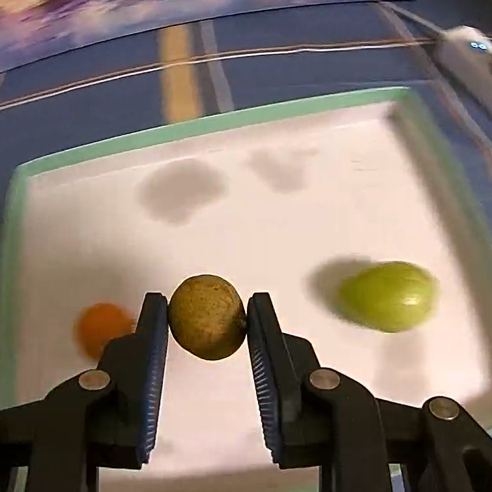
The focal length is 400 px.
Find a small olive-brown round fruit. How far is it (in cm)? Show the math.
Pixel: (208, 325)
Edge pixels: (207, 274), (207, 360)
Span in the image = 360 - 274 = 86 px
Real span ≈ 2.6 cm
Distance from the camera = focal length * real span / span in the image = 400 * 2.6 / 86 = 12.1 cm
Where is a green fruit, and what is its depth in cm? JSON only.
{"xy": [390, 295], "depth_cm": 17.9}
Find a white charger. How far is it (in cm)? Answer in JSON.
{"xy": [488, 76], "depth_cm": 26.6}
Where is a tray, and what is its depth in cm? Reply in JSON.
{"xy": [204, 139], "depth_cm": 27.7}
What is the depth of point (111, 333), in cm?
19.5
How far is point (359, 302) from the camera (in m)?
0.187
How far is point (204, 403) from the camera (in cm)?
19.7
